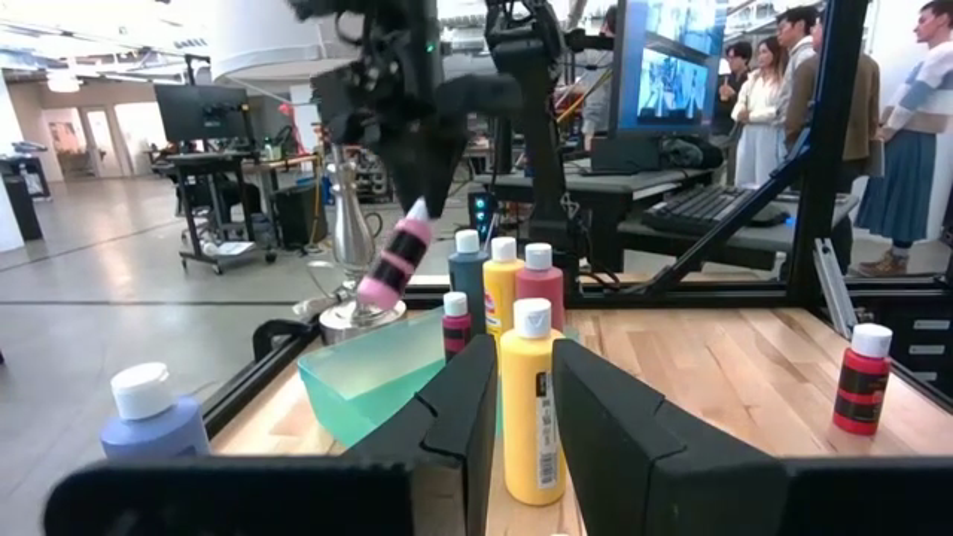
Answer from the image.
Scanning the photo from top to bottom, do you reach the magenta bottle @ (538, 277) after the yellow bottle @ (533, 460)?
No
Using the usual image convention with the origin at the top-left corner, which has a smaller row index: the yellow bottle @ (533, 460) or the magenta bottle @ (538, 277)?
The magenta bottle
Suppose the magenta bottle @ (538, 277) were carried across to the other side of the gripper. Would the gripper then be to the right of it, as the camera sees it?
Yes
